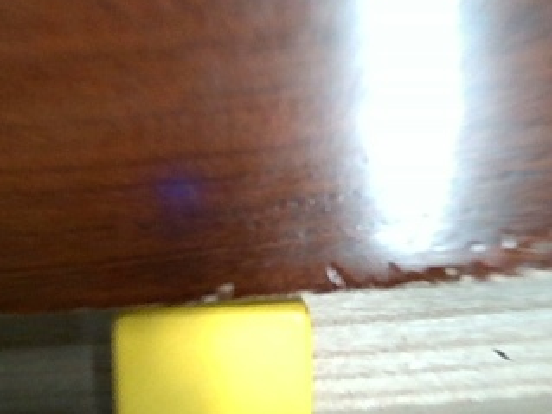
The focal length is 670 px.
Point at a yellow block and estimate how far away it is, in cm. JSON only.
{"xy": [213, 397], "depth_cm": 16.8}
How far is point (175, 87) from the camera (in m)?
0.119
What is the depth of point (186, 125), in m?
0.120
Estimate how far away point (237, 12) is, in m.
0.118
